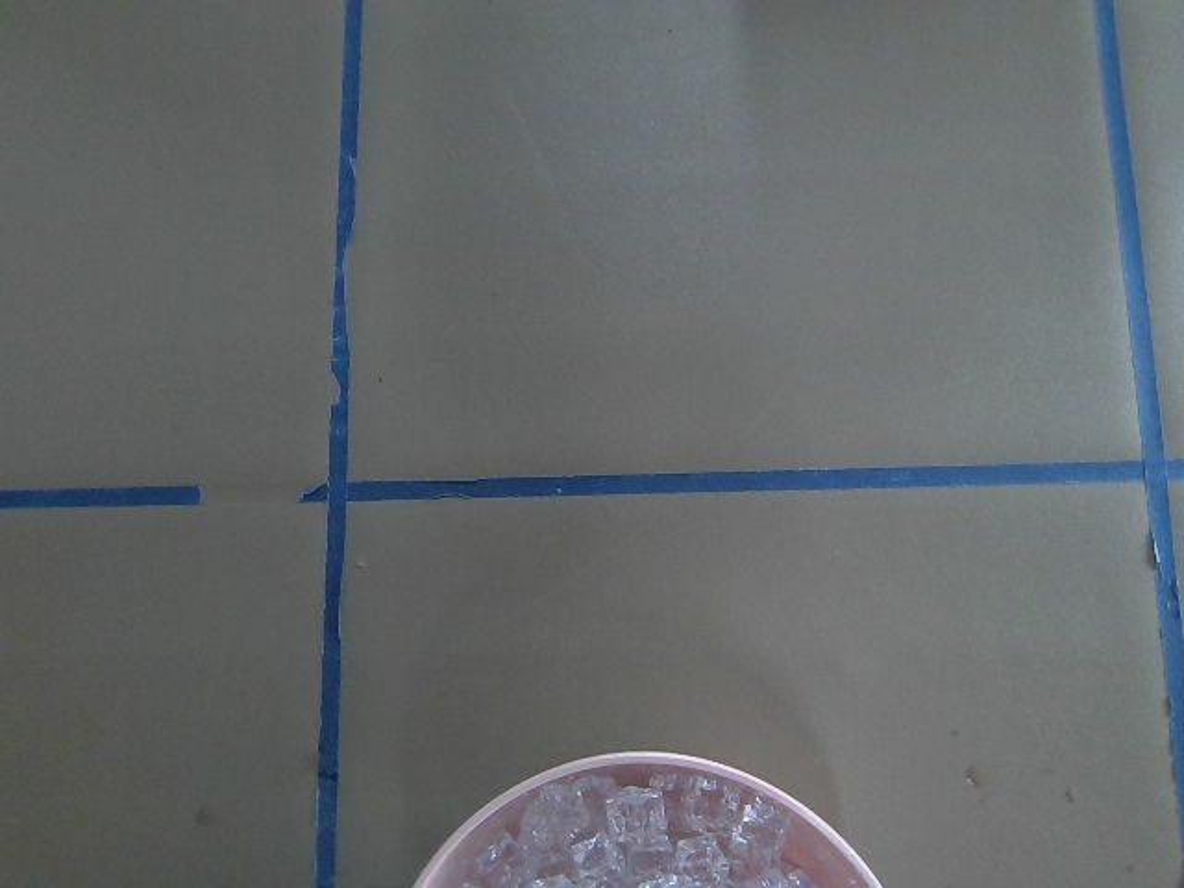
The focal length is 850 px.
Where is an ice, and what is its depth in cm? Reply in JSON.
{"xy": [635, 809], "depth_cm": 36.1}
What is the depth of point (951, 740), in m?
0.403
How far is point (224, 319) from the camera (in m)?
0.455
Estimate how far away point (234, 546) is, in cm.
43.8
